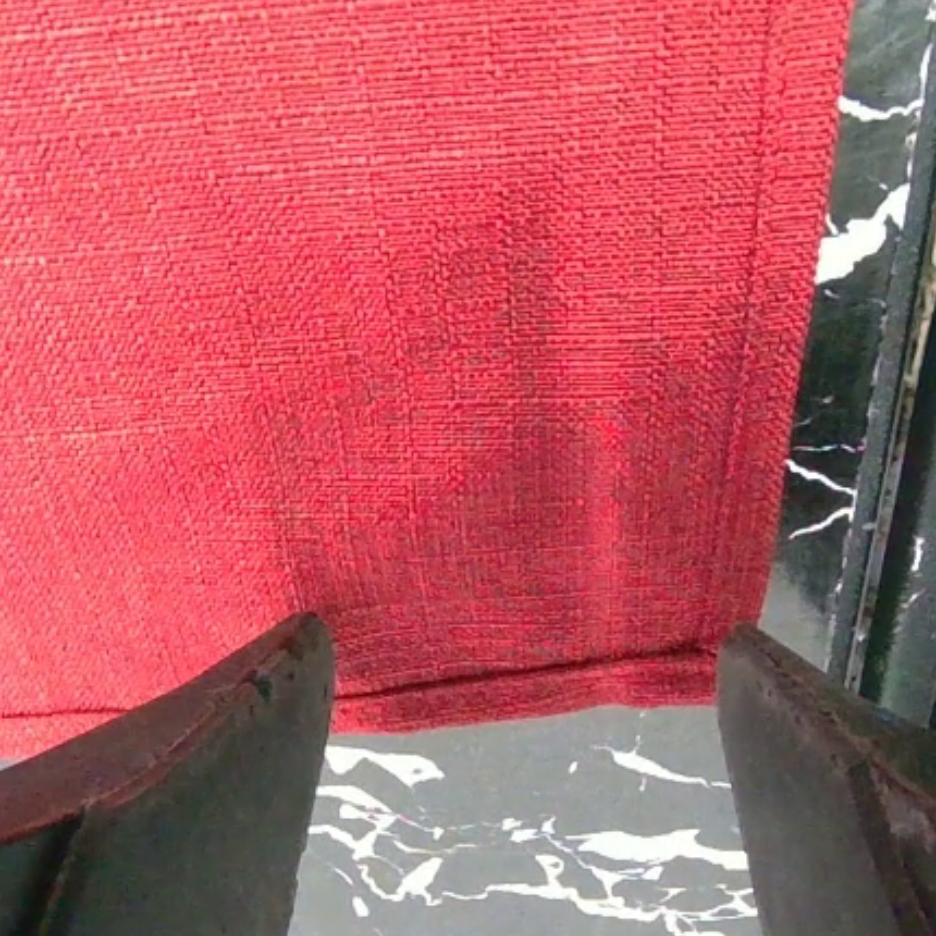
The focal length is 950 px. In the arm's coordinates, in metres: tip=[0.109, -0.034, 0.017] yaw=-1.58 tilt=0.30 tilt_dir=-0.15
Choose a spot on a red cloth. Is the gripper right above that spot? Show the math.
Red cloth: pixel (196, 312)
Where the gripper would land: (519, 610)
Error right in the picture ≈ -0.043 m
Error up in the picture ≈ 0.051 m
Picture right, in the arm's axes = (cos(yaw), sin(yaw)) = (cos(-1.58), sin(-1.58)) = (-0.009, -1.000)
Picture up, in the arm's axes = (-sin(yaw), cos(yaw)) = (1.000, -0.009)
Move = error right · picture right + error up · picture up = -0.043 · (-0.009, -1.000) + 0.051 · (1.000, -0.009) = (0.051, 0.043) m
New position = tip + move = (0.109, -0.034) + (0.051, 0.043) = (0.160, 0.009) m
Distance to move = √(0.051² + 0.043²) = 0.067 m
Lined up (within 0.02 m)? 0.067 ≥ 0.02, so no
